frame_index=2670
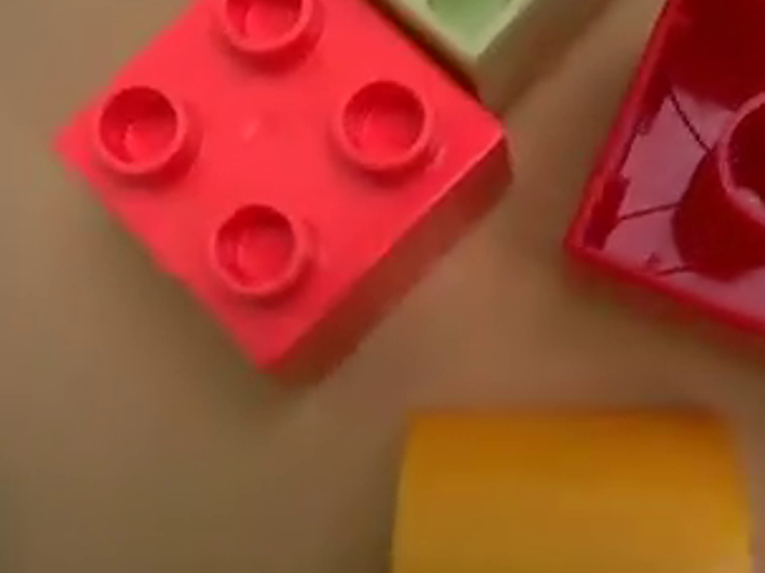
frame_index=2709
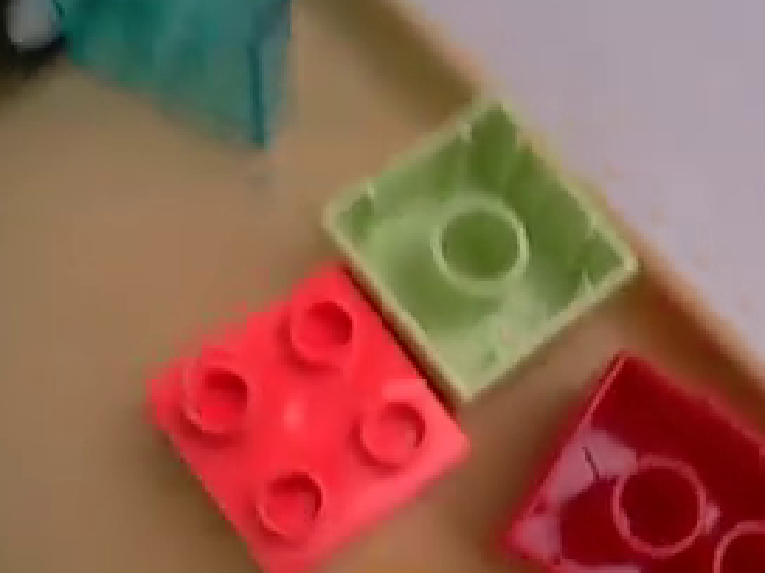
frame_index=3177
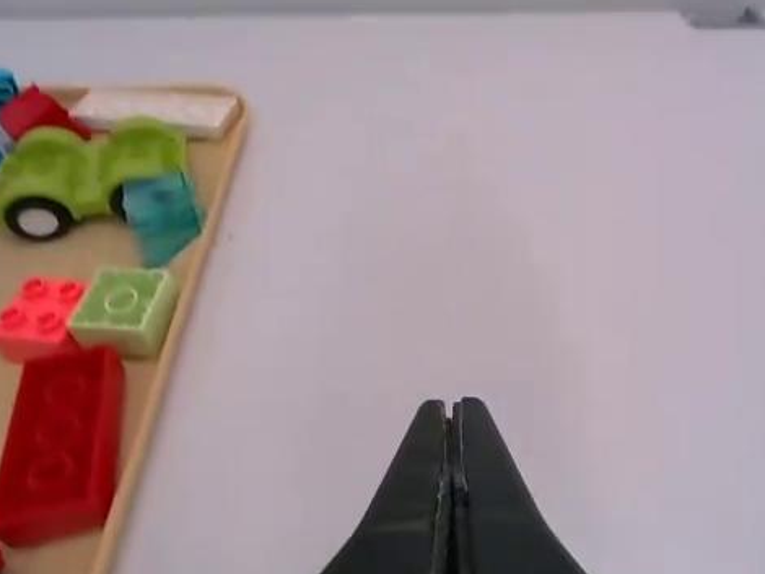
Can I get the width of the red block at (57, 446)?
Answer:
38 mm
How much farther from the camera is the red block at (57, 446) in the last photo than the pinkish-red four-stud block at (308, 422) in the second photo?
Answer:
78 mm
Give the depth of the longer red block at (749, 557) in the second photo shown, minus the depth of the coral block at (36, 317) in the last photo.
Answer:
-108 mm
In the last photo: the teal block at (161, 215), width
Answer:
33 mm
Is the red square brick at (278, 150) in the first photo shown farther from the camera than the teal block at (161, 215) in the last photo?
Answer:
no
